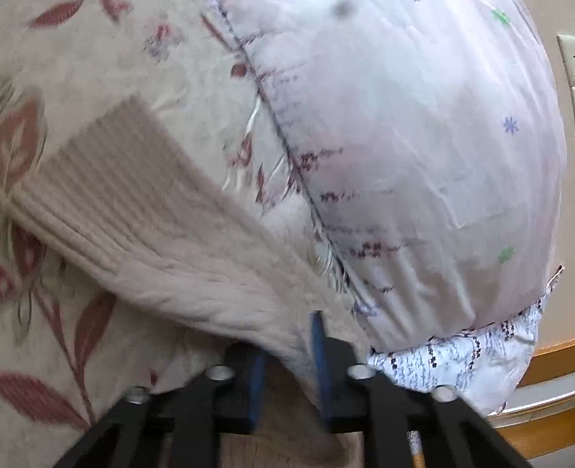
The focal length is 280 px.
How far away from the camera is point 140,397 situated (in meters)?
0.064

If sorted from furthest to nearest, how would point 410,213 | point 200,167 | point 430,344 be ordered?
point 430,344 → point 410,213 → point 200,167

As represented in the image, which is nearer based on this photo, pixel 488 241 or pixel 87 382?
pixel 87 382

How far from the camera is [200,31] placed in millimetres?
156

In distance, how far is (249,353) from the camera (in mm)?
90

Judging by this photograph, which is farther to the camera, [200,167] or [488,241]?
[488,241]

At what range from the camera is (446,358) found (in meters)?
0.351

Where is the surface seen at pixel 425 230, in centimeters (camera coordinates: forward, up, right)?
(21.9, 0.5, 12.0)

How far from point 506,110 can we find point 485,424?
0.235 m

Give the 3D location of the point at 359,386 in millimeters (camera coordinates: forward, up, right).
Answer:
(71, -45, 21)

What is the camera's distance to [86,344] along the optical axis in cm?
7.2

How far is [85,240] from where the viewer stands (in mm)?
77

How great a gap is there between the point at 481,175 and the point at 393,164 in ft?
0.268

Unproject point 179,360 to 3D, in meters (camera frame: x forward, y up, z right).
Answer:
(0.106, -0.055, -0.048)

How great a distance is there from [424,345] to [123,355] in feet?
1.386

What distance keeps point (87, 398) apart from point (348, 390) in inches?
3.59

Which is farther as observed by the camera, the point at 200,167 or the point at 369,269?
the point at 369,269

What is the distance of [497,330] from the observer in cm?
35.5

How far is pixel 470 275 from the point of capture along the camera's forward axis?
0.242 metres

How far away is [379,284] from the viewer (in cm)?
28.0

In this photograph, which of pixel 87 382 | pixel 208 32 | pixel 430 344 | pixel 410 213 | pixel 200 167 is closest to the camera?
pixel 87 382

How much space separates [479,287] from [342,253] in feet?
0.557

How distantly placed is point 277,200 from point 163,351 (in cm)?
13.9
